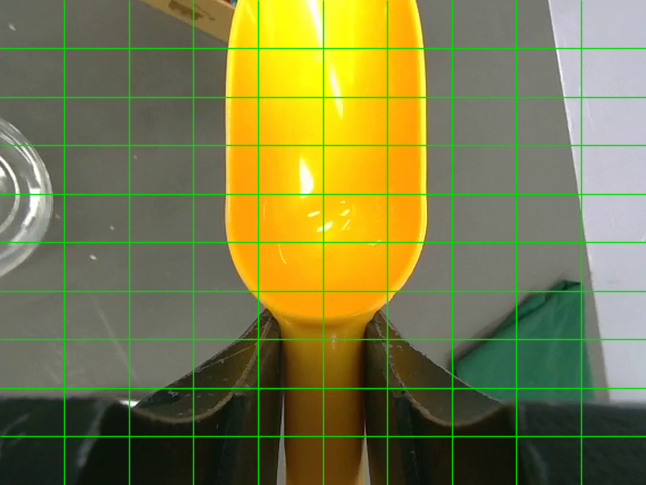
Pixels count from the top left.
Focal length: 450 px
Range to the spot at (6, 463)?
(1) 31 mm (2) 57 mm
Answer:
1
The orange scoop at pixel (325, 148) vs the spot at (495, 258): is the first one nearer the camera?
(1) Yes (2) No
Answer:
1
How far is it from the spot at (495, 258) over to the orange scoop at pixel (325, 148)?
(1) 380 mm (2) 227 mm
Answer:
1
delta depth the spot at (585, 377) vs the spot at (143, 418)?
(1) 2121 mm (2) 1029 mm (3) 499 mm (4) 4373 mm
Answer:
3
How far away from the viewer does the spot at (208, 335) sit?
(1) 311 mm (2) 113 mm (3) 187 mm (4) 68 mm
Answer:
1
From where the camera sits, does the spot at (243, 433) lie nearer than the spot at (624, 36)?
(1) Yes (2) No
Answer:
1
